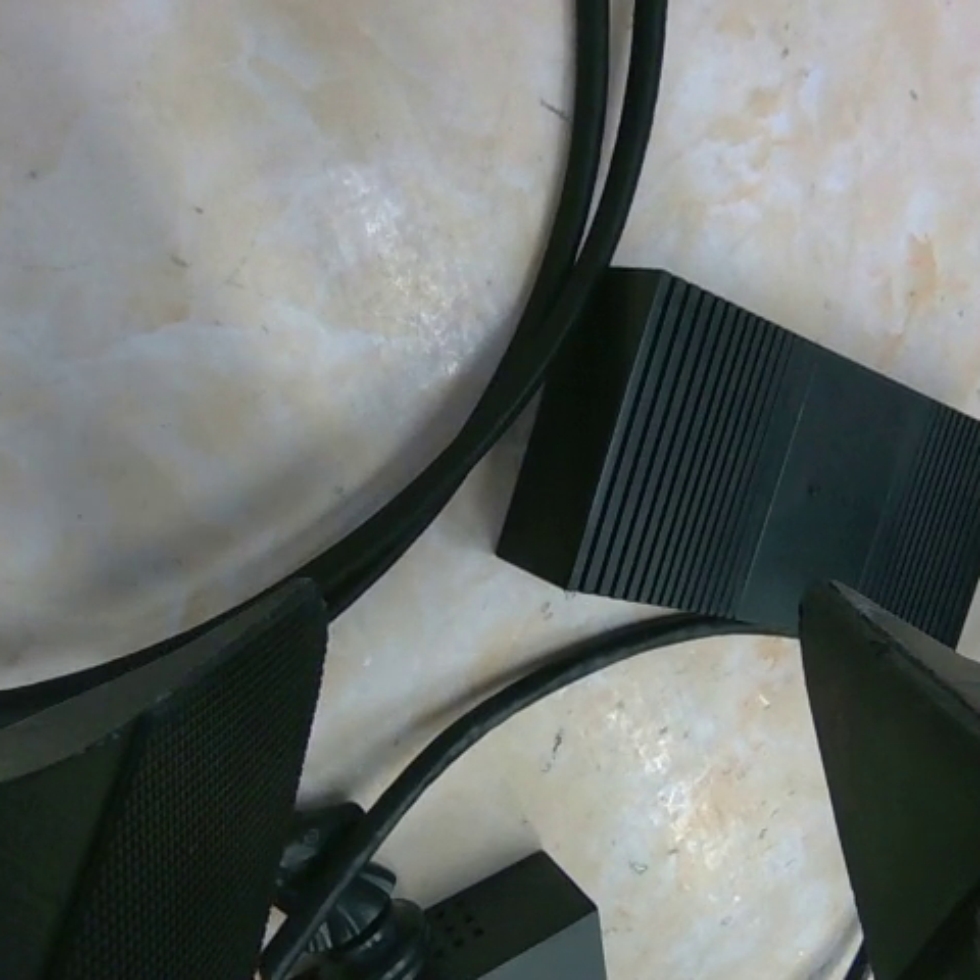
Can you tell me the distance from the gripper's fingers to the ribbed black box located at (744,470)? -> 6.4 centimeters
